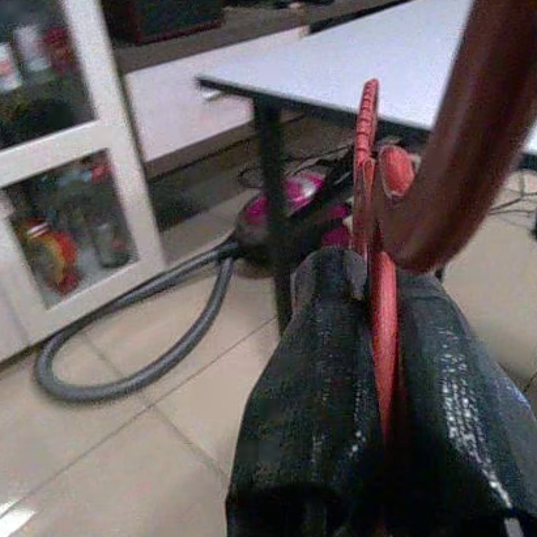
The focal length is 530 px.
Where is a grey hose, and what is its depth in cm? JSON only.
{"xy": [224, 254], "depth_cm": 130.2}
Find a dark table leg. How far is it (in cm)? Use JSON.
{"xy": [267, 116], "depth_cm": 61.0}
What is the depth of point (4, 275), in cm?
98.4
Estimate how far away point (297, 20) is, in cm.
130.2
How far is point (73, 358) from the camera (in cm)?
109.2
